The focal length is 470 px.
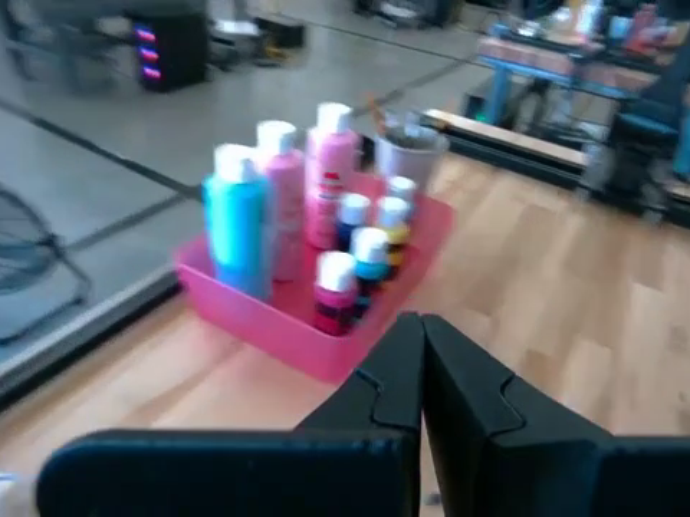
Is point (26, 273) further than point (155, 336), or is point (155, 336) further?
point (26, 273)

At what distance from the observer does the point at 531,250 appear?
588mm

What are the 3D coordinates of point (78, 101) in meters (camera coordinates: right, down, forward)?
(-1.744, -1.033, 3.163)

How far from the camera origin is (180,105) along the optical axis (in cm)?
325.0

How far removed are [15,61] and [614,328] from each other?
4.426 metres

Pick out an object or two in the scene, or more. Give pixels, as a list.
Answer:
- tray (291, 319)

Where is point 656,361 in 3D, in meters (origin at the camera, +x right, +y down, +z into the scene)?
(0.314, 0.104, 0.446)

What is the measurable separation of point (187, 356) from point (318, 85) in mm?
3729

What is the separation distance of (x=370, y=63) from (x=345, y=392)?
4772mm

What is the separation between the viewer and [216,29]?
404.5 cm

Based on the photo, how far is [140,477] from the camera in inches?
1.42

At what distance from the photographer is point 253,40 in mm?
4167

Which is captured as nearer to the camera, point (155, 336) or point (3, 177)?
point (155, 336)

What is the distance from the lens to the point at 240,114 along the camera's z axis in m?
3.197

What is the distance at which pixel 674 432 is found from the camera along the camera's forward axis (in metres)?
0.379

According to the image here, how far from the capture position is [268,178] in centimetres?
42.5

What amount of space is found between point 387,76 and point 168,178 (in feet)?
8.296

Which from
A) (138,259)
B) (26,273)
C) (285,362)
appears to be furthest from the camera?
(138,259)
